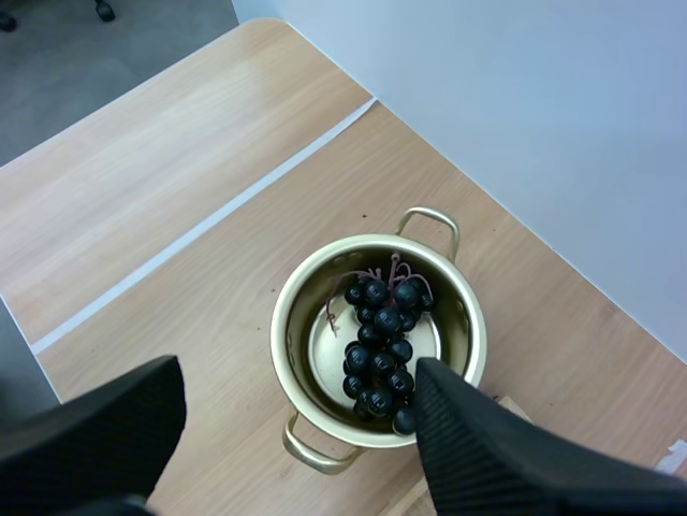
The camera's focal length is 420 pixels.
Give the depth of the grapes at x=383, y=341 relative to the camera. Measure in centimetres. The grapes at x=383, y=341 sits about 34.0 cm away.
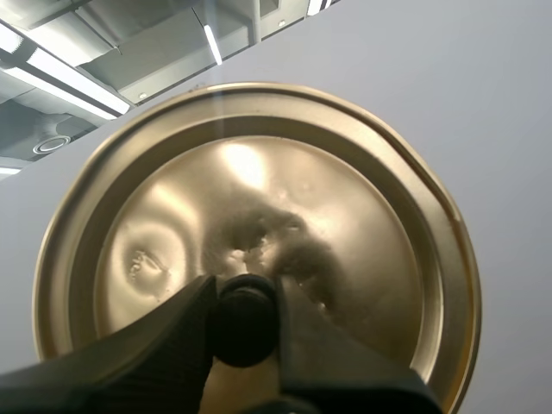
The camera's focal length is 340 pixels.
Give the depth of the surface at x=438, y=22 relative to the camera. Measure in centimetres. The surface at x=438, y=22 sits about 33.7 cm away.
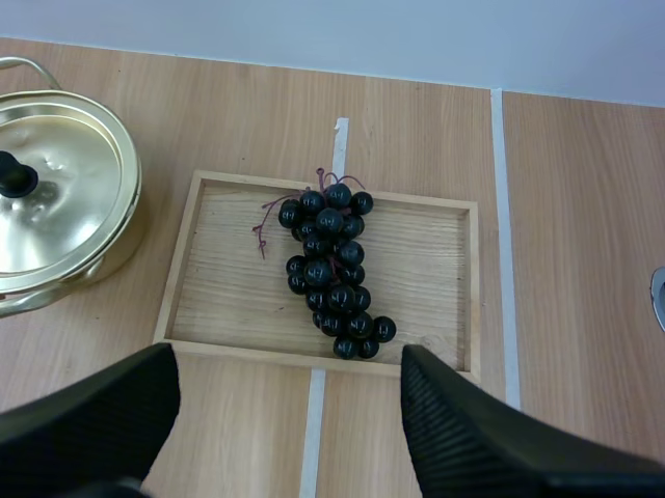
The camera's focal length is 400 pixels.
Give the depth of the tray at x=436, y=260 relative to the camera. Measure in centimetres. The tray at x=436, y=260 sits about 36.3 cm away.
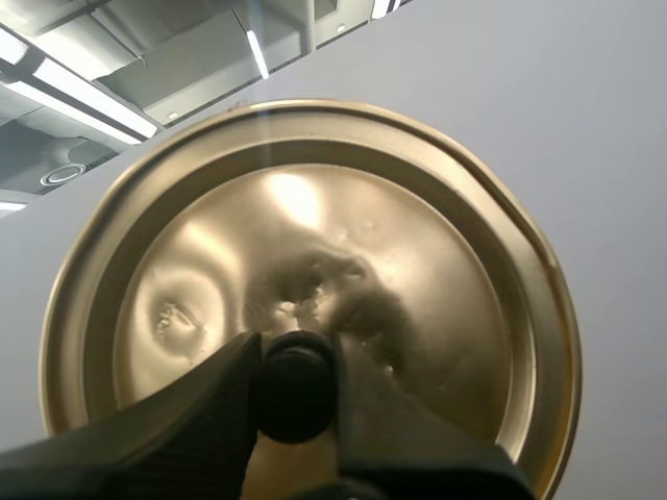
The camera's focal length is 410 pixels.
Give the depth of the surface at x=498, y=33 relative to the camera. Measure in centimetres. The surface at x=498, y=33 sits about 33.6 cm away.
